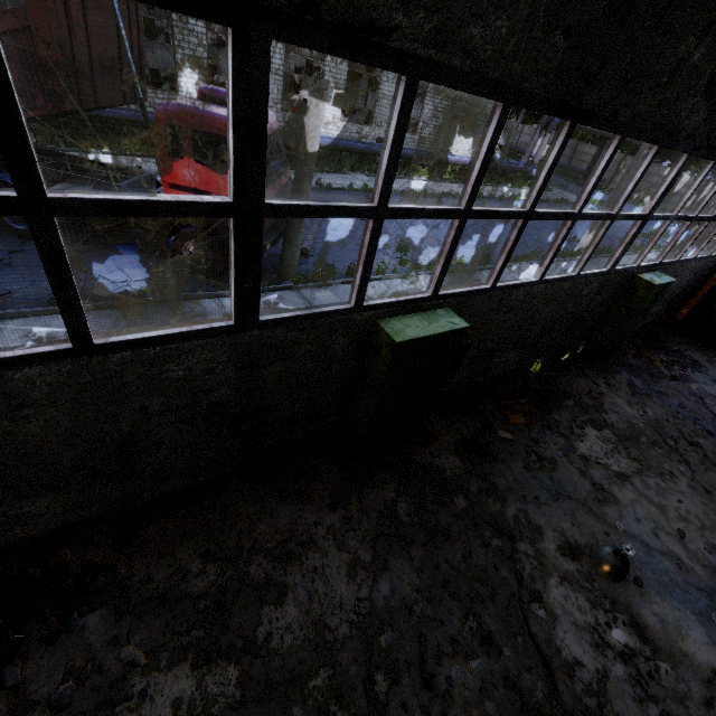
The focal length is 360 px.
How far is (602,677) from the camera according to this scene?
14.0 feet

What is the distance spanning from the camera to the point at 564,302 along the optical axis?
7.50m

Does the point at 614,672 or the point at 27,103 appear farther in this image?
the point at 27,103

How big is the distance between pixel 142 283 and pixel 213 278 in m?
1.63

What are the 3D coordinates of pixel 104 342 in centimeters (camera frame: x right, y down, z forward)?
(-215, -13, 304)

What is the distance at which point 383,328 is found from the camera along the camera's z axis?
14.8ft

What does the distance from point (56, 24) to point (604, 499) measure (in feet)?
42.1

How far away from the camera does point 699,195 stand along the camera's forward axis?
36.2 m

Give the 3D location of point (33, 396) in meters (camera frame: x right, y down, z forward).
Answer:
(-2.70, 0.32, 2.97)

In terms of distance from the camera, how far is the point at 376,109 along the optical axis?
26.6 metres

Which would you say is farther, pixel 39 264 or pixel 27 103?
pixel 39 264

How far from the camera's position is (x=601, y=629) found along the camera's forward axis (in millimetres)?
4672

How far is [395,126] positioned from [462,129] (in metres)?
34.9

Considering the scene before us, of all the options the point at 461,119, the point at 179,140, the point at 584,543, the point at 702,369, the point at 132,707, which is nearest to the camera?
the point at 132,707

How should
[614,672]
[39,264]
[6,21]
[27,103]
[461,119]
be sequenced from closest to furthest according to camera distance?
[614,672] → [6,21] → [27,103] → [39,264] → [461,119]

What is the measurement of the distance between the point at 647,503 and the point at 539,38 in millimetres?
7331

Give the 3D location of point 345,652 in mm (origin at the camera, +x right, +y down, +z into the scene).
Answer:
(-142, 3244, 3939)

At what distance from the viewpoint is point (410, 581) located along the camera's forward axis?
4641mm

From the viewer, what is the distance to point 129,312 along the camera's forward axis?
7.71 meters

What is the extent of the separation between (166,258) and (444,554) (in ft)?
31.7

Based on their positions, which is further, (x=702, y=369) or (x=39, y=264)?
(x=702, y=369)

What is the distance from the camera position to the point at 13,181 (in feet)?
7.05

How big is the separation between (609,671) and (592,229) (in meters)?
19.1
